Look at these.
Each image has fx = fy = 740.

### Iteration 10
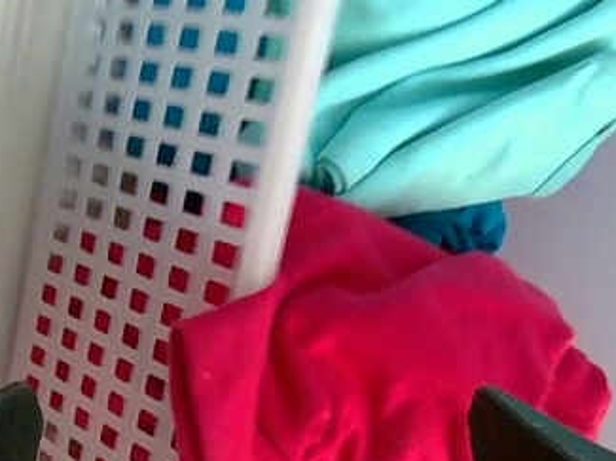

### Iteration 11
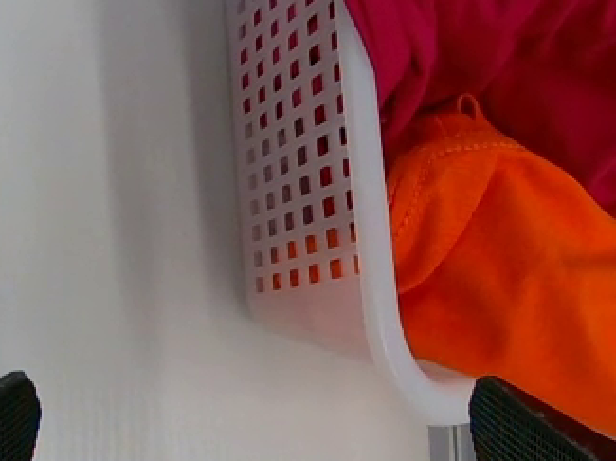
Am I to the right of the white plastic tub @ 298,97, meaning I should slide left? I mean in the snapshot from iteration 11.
No.

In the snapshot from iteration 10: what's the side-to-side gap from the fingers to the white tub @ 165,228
I'd say 0.024 metres left.

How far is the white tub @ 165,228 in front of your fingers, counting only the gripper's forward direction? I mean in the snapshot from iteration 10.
That'd be 0.064 metres.

